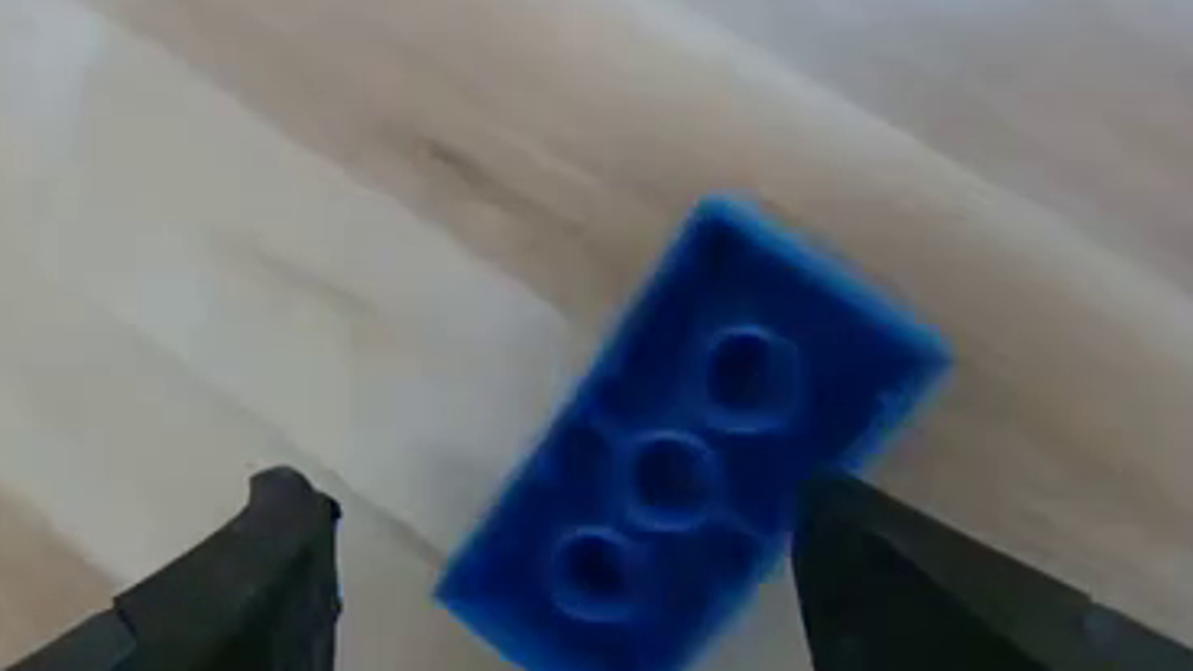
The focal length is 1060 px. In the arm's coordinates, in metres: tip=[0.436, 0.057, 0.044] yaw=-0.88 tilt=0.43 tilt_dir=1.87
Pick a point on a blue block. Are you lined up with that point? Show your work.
Blue block: at (688, 507)
Going straight down, the gripper lands at: (623, 464)
Offset right in the image ≈ 0.009 m
Offset up in the image ≈ -0.005 m
Image right, in the arm's axes = (cos(yaw), sin(yaw)) = (cos(-0.88), sin(-0.88)) = (0.637, -0.771)
Image up, in the arm's axes = (-sin(yaw), cos(yaw)) = (0.771, 0.637)
Move = offset right × image right + offset up × image up = 0.009 × (0.637, -0.771) + (-0.005) × (0.771, 0.637) = (0.002, -0.010) m
Target = tip + move = (0.436, 0.057) + (0.002, -0.010) = (0.438, 0.047) m
Length of the move = √(0.002² + (-0.010)²) = 0.010 m
Lined up (within 0.02 m)? 0.010 < 0.02, so yes
